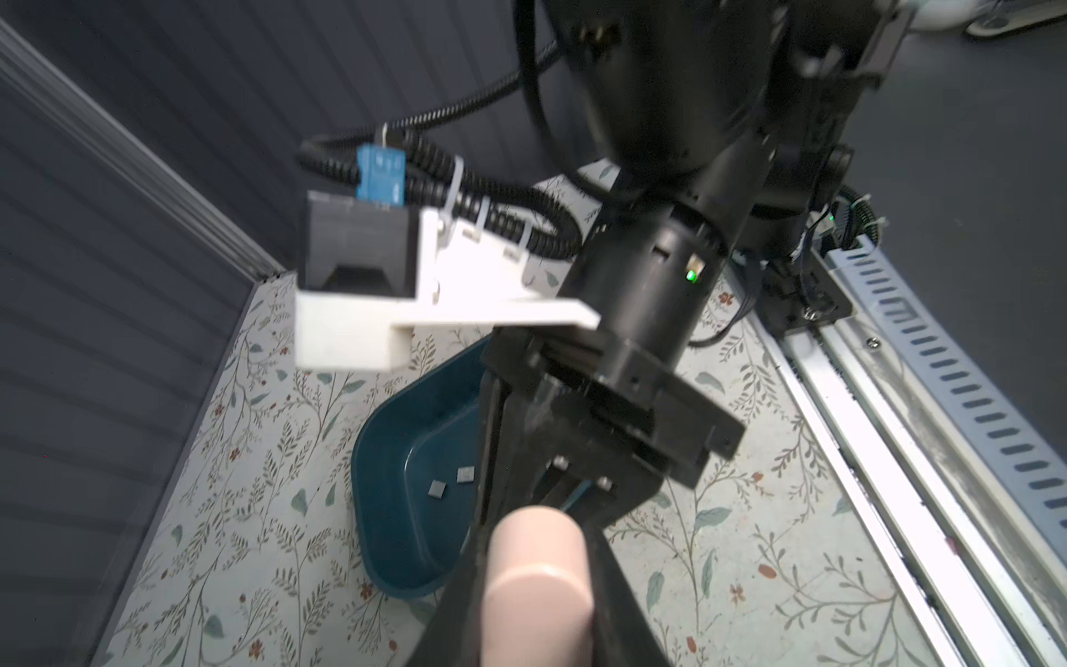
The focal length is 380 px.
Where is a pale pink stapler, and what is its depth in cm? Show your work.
Pixel: (537, 577)
Edge pixels: (483, 586), (591, 586)
Apparent size = 591 − 483 = 108 px
Physical size ≈ 2.0 cm
Depth = focal length × physical size ÷ apparent size = 380 × 2.0 ÷ 108 = 7.0 cm
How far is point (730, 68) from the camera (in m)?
0.10
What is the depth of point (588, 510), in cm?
14.9
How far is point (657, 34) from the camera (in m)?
0.09
